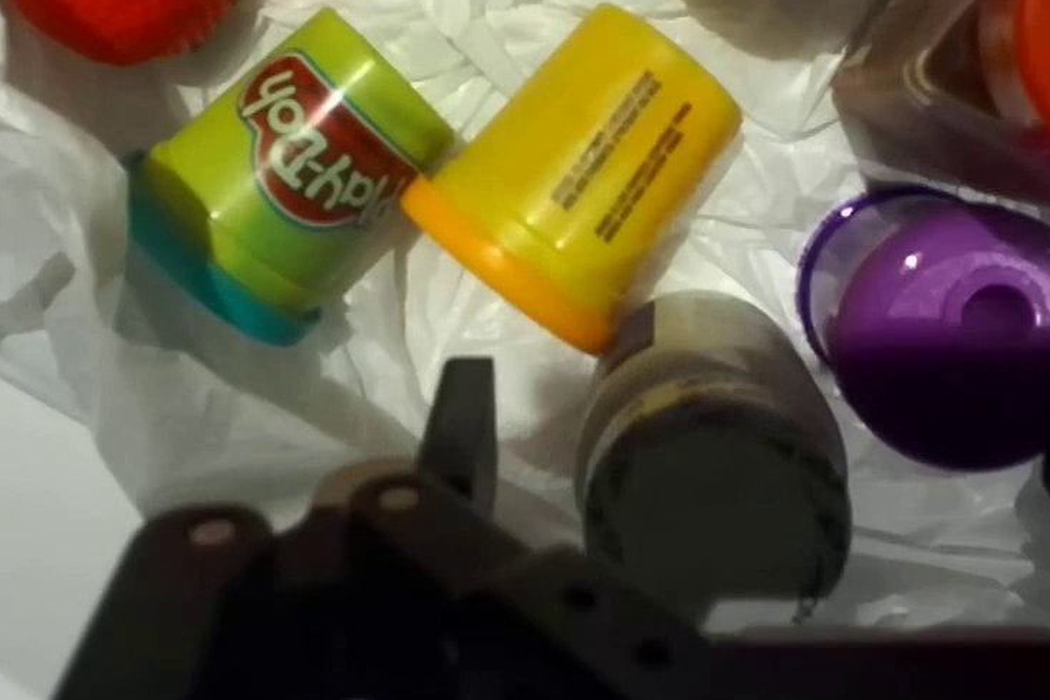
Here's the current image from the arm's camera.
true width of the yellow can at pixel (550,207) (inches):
1.5
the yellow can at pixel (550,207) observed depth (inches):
7.5
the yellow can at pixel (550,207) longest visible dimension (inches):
2.2
